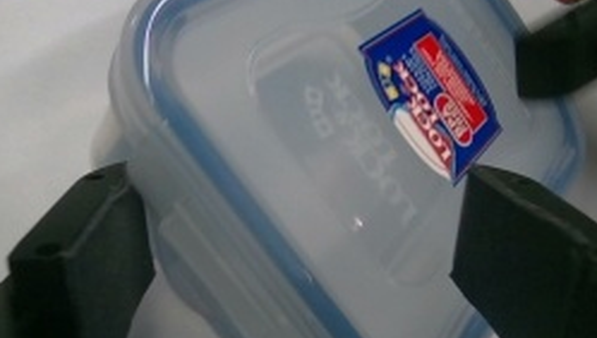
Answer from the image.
Query: Compute the depth of the spot at <288, 269> in camera coordinates.
(1) 8.8 cm
(2) 12.6 cm
(3) 18.1 cm
(4) 26.0 cm
Result: (1) 8.8 cm
Query: Compute the depth of the spot at <149, 89> in camera coordinates.
(1) 15.5 cm
(2) 8.3 cm
Result: (2) 8.3 cm
Query: Compute the depth of the spot at <274, 75> in camera coordinates.
(1) 10.1 cm
(2) 3.0 cm
(3) 5.5 cm
Result: (1) 10.1 cm
Query: Compute the depth of the spot at <106, 245> in camera coordinates.
(1) 4.1 cm
(2) 2.1 cm
(3) 15.1 cm
(4) 7.9 cm
Result: (4) 7.9 cm
Query: Compute the depth of the spot at <8, 80> in camera coordinates.
(1) 13.8 cm
(2) 3.4 cm
(3) 6.8 cm
Result: (1) 13.8 cm
Query: Compute the depth of the spot at <588, 240> in camera coordinates.
(1) 7.5 cm
(2) 15.6 cm
Result: (1) 7.5 cm
Query: Give me the depth of the spot at <75, 226>.
(1) 5.0 cm
(2) 7.4 cm
(3) 11.1 cm
(4) 16.5 cm
Result: (2) 7.4 cm
Query: how far is the spot at <288, 269> from the spot at <149, 89> in real life
(1) 3.7 cm
(2) 7.5 cm
Result: (1) 3.7 cm
